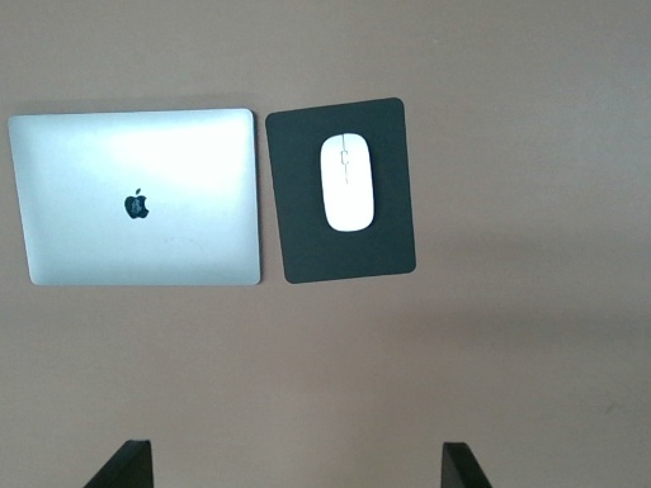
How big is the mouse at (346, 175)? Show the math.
Physical size ≈ 11.4 cm
Edges: (344, 133), (350, 230)
Size in the image = sqrt((350 - 344)^2 + (230 - 133)^2) = 97 px
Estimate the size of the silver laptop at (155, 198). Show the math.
Physical size ≈ 30.6 cm
Edges: (19, 203), (256, 196)
Size in the image = sqrt((256 - 19)^2 + (203 - 196)^2) = 237 px
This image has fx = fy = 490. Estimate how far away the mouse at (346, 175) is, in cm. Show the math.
Depth = focal length * physical size / size in the image = 490 * 11.4 / 97 = 57.6 cm
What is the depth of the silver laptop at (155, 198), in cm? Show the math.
Depth = focal length * physical size / size in the image = 490 * 30.6 / 237 = 63.3 cm
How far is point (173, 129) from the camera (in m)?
0.584
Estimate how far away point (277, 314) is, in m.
0.633
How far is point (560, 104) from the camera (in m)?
0.561
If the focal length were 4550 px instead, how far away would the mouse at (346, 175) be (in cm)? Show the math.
Depth = focal length * physical size / size in the image = 4550 * 11.4 / 97 = 534.7 cm
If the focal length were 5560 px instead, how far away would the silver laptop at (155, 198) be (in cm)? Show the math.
Depth = focal length * physical size / size in the image = 5560 * 30.6 / 237 = 717.9 cm
